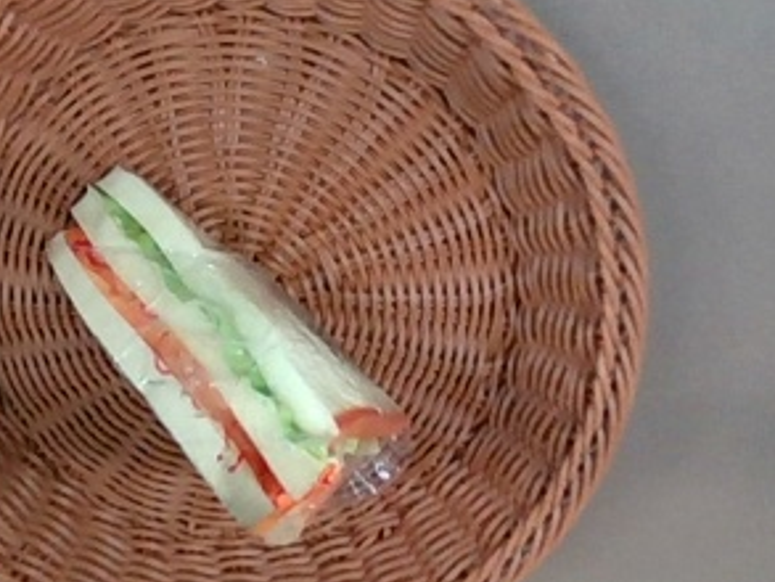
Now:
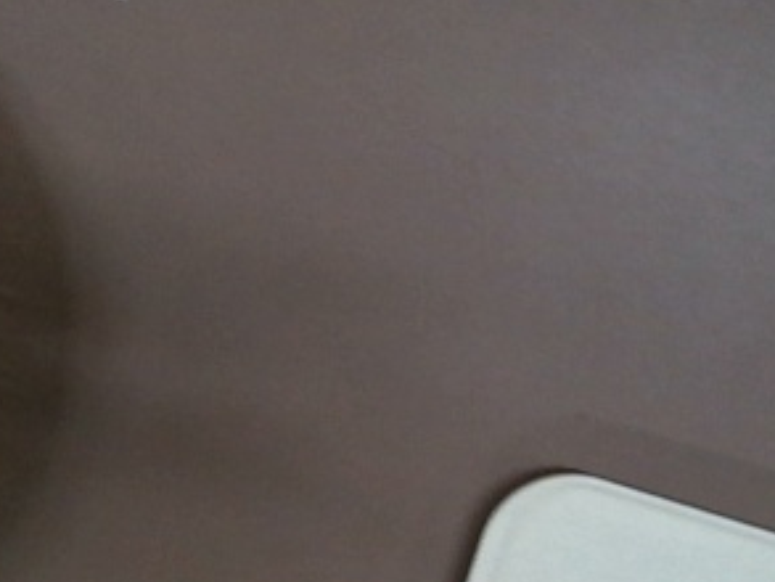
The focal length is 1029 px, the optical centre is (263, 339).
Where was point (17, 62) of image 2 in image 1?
out of view
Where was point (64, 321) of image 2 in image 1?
[672, 230]
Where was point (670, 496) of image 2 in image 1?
out of view
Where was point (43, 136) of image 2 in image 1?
[624, 50]
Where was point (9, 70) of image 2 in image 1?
out of view
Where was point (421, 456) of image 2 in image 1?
out of view
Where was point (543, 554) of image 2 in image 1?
out of view
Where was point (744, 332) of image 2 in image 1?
out of view
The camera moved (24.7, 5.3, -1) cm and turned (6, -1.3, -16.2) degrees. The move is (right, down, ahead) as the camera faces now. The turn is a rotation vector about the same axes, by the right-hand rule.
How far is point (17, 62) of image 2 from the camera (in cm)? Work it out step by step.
In image 1: out of view, so can't triangulate
Depth ~ 39.3 cm
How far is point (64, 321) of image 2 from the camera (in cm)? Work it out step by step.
In image 1: (672, 230)
Lens distortion: small
Corrected for the turn = (672, 230) rotated by (-6, 1.3, 16.2) degrees = (698, 459)
Disparity in x = 698 - 64 = 634 px
Pixels from centre = 698 - 263 = 435 px
Depth = (focal length * move right - pixels from centre * move ahead) / disparity = (1029 * 24.7 - 435 * (-1)) / 634 = (25416.3 - (-435)) / 634 = 25851.3 / 634 = 40.8 cm
